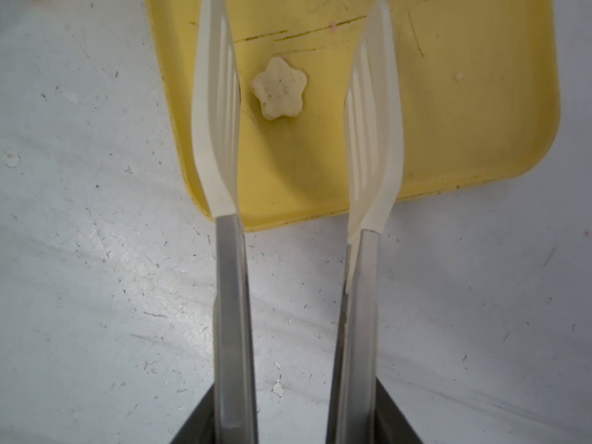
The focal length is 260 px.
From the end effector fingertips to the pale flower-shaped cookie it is 138 mm.
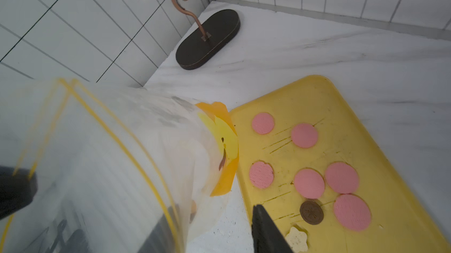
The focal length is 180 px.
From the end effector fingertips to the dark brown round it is 246 mm.
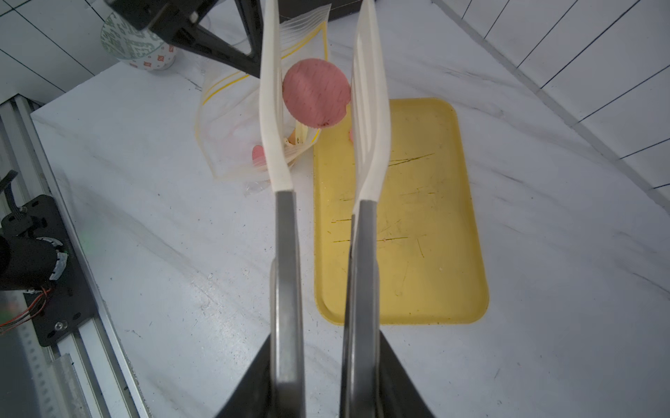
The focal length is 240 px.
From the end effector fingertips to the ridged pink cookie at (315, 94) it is 117 mm.
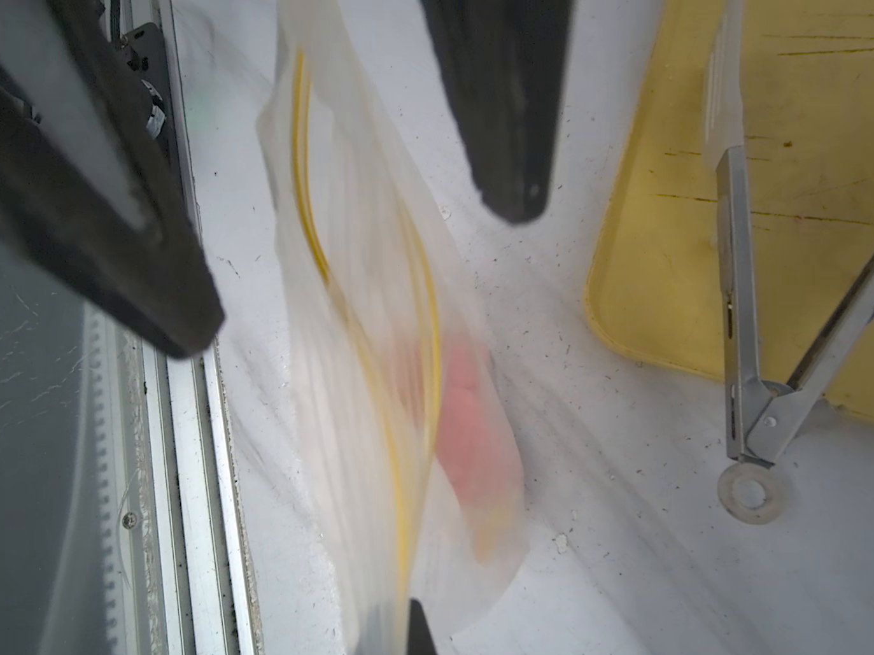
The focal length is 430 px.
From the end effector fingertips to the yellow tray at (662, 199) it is 268 mm.
